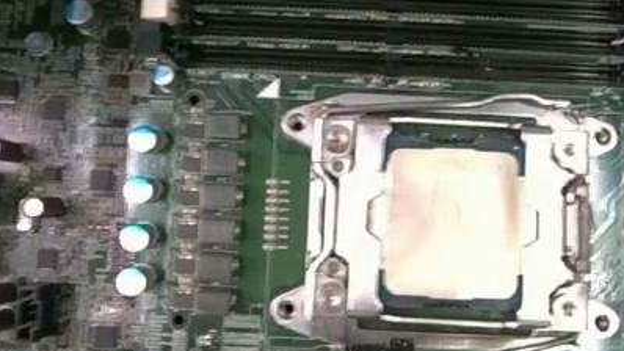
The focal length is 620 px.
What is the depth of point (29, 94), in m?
0.191
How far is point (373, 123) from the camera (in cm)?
18.5
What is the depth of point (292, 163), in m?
0.189
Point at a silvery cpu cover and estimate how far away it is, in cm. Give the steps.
Pixel: (348, 217)
Edge pixels: (308, 224), (591, 224)
Apparent size = 591 - 308 = 283 px
Physical size: about 8.4 cm
Depth = focal length * physical size / apparent size = 620 * 8.4 / 283 = 18.4 cm
